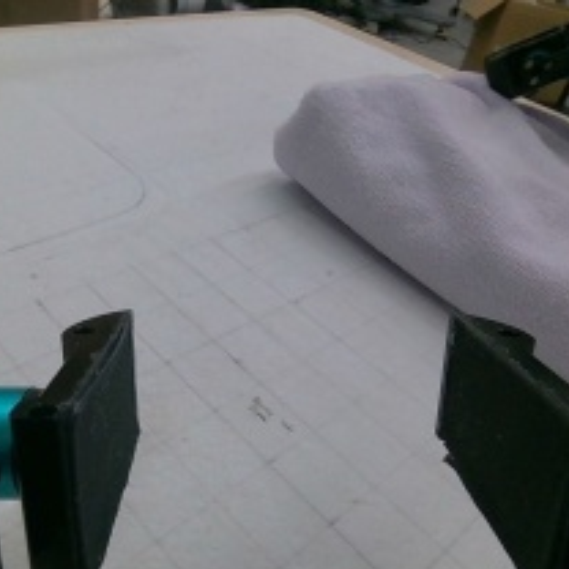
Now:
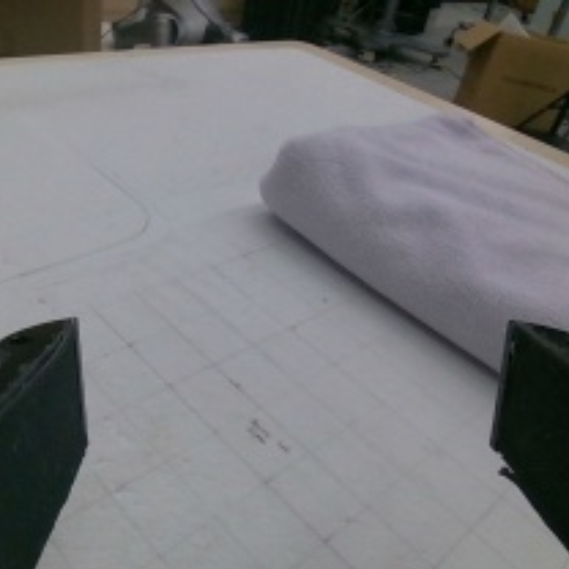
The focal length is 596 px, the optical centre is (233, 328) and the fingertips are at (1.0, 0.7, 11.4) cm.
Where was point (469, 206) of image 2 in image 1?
[491, 166]
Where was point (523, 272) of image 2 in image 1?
[544, 239]
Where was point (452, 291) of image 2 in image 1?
[468, 259]
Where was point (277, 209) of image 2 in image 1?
[290, 167]
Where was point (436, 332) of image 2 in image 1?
[449, 303]
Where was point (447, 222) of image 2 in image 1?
[468, 183]
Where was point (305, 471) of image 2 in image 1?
[309, 451]
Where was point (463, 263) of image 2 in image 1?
[481, 228]
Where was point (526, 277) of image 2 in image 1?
[547, 245]
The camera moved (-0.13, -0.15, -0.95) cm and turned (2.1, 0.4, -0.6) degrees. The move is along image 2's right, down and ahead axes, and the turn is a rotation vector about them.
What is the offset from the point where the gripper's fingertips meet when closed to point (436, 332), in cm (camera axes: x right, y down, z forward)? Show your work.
In image 1: (449, 303)
Lens distortion: small
With the camera's turn undone = (449, 303) rotated by (-2.1, -0.4, 0.6) degrees = (444, 327)
Shift in x = 444 - 436 = 8 px, too small to triangulate
Depth by eye ~ 25.0 cm
Right of the camera = (x - centre x) * depth / focal length = (436 - 233) * 25.0 / 596 = 8.5 cm
Down from the camera = (y - centre y) * depth / focal length = (332 - 328) * 25.0 / 596 = 0.2 cm
From the fingertips = (right, down, depth) - fingertips = (8.5, 0.2, 25.0) - (1.0, 0.7, 11.4) = (7.5, -0.5, 13.6) cm
Between the fingers? no
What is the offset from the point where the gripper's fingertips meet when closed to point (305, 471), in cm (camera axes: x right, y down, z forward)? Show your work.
In image 1: (309, 451)
Lens distortion: small
With the camera's turn undone = (309, 451) rotated by (-2.1, -0.4, 0.6) degrees = (304, 475)
Shift in y = 475 - 471 = 4 px, too small to triangulate
Depth by eye ~ 18.2 cm
Right of the camera = (x - centre x) * depth / focal length = (305 - 233) * 18.2 / 596 = 2.2 cm
Down from the camera = (y - centre y) * depth / focal length = (471 - 328) * 18.2 / 596 = 4.4 cm
From the fingertips = (right, down, depth) - fingertips = (2.2, 4.4, 18.2) - (1.0, 0.7, 11.4) = (1.2, 3.7, 6.8) cm
Between the fingers? no
